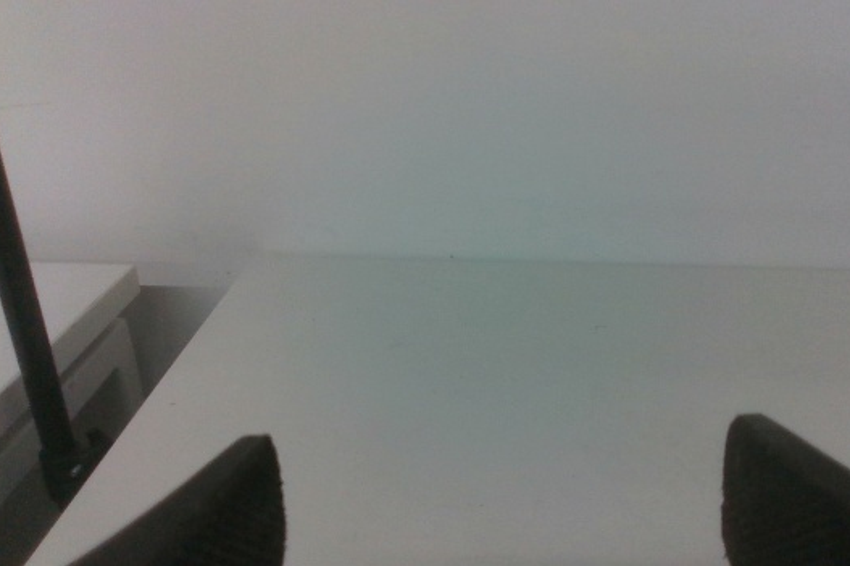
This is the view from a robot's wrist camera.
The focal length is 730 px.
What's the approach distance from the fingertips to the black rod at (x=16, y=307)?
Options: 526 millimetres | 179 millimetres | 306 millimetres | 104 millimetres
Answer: 306 millimetres
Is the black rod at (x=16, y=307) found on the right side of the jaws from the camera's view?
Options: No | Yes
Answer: No
